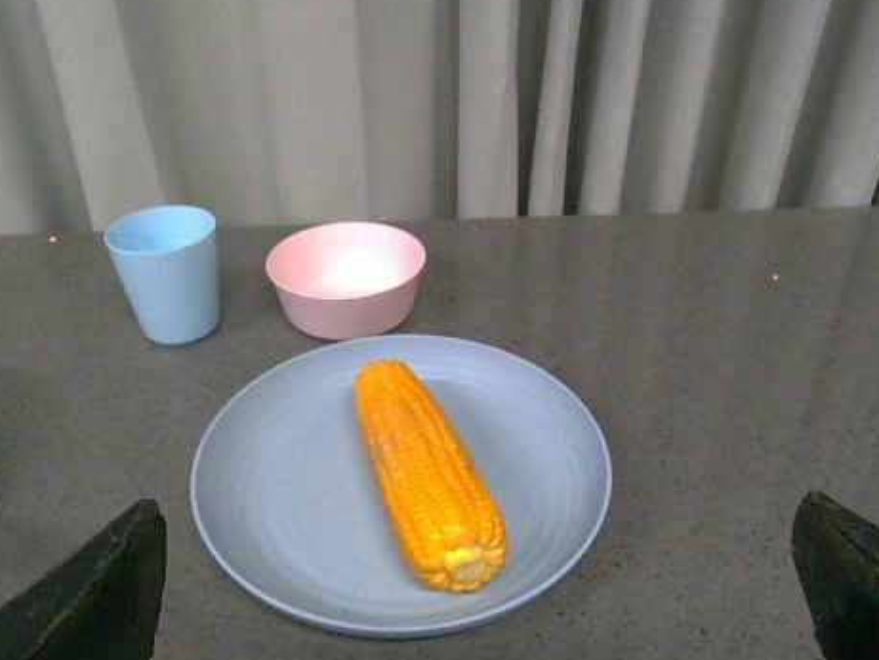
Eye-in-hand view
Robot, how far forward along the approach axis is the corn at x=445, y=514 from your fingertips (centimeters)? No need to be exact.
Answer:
approximately 19 cm
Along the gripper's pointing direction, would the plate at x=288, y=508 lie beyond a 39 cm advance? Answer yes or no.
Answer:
no
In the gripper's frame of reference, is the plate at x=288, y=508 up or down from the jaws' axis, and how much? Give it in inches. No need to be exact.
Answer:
down: 8 in
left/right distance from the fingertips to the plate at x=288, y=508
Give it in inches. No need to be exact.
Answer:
left: 3 in
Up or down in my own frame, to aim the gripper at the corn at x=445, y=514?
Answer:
down
